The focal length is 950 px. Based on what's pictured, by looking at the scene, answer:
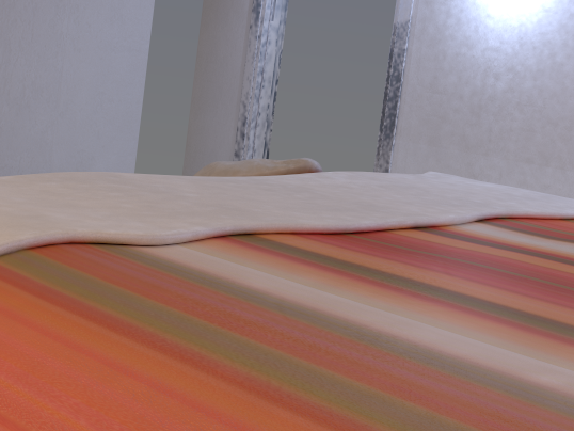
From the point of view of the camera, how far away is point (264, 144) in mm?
5039

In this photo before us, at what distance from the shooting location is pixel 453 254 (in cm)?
139

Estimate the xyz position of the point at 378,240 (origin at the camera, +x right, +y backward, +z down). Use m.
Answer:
(0.14, -1.45, 0.04)

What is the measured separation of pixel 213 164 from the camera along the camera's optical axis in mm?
2273

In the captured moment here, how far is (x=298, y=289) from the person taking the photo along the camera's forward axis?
107cm

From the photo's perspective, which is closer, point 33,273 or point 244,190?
point 33,273

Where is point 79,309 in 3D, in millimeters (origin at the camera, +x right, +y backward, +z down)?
(-199, -945, 90)

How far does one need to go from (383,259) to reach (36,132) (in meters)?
3.60

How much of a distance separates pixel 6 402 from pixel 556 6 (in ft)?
11.0

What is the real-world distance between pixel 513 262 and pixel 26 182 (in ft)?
2.51

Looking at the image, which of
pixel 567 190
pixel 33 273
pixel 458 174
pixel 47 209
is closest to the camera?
pixel 33 273

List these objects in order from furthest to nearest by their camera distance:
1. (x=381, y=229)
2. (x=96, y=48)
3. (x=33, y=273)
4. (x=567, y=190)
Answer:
1. (x=96, y=48)
2. (x=567, y=190)
3. (x=381, y=229)
4. (x=33, y=273)

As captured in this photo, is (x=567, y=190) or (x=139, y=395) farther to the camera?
(x=567, y=190)

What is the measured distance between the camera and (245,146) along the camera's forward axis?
499 cm

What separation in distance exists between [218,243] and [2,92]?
3437mm

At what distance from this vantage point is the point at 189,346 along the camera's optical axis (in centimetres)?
86

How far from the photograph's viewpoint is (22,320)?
948 millimetres

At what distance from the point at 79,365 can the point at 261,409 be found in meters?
0.20

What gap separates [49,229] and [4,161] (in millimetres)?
3526

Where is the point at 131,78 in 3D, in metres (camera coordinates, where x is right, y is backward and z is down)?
(-0.80, -4.94, -0.71)

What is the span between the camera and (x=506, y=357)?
89 centimetres

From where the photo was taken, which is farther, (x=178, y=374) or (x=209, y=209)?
(x=209, y=209)

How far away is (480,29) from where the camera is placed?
13.1 ft
